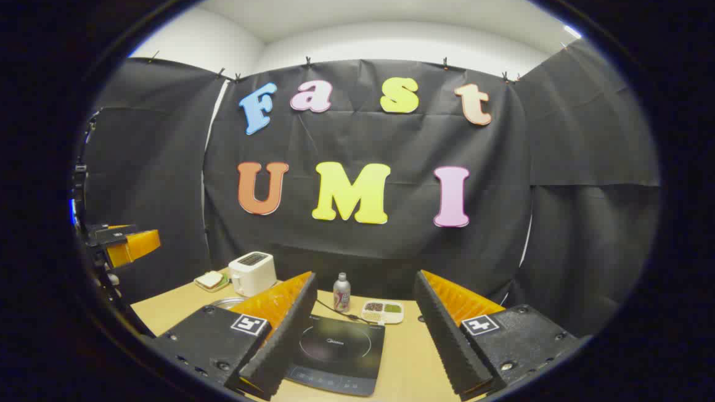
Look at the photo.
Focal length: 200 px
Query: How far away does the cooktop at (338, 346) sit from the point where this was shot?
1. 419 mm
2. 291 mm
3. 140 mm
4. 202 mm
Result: 1.
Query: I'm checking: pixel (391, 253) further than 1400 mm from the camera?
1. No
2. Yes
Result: 1.
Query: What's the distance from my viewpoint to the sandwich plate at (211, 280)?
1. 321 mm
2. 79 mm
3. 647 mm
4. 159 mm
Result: 3.
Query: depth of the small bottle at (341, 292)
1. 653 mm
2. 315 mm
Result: 1.
